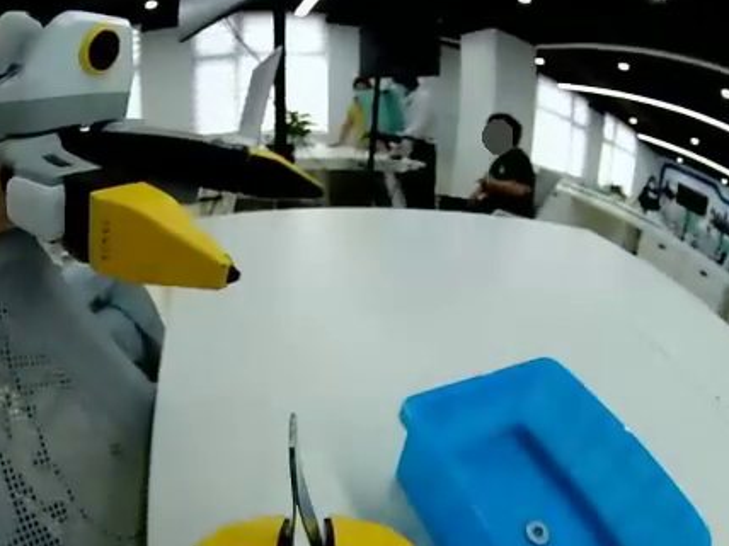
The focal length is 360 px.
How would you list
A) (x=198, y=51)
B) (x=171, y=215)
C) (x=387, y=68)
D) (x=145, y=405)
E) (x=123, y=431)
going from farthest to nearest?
(x=198, y=51) → (x=387, y=68) → (x=145, y=405) → (x=123, y=431) → (x=171, y=215)

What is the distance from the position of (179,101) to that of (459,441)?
4.087 meters

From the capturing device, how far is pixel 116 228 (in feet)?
0.276

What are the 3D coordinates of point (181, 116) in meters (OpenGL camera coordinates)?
(-1.832, 1.779, -3.248)

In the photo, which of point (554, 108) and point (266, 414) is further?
point (554, 108)

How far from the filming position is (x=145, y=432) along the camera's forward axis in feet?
0.614

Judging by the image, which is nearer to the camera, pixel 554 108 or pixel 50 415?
pixel 50 415

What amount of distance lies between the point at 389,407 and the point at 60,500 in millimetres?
214

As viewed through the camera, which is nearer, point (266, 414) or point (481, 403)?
point (481, 403)

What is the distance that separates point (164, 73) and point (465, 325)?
4093 mm

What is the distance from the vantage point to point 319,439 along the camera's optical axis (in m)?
0.194

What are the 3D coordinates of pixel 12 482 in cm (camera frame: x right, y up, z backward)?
(-17.0, -9.4, -8.8)

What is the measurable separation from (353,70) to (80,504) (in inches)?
170.62

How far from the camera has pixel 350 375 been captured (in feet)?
0.834

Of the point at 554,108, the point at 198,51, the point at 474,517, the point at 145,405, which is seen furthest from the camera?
the point at 554,108

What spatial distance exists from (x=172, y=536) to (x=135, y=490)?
61 mm

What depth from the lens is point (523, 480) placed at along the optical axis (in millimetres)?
173

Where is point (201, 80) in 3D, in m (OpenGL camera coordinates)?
(-1.587, 2.157, -3.187)

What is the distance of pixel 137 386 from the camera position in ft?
0.648

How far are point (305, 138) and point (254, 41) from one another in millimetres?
1595

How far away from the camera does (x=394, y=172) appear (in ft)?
7.031

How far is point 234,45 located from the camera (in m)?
3.147

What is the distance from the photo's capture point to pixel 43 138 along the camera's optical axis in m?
0.103
